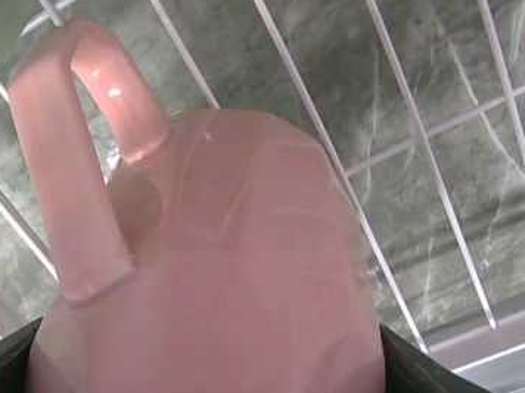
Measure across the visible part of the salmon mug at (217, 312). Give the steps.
Actual size ≈ 6.5 cm
Edge pixels: (44, 318), (373, 308)
Size in pixels = √((373 - 44)² + (318 - 308)²) = 329 px
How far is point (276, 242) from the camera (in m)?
0.113
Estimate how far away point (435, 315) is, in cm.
26.9
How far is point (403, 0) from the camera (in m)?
0.195
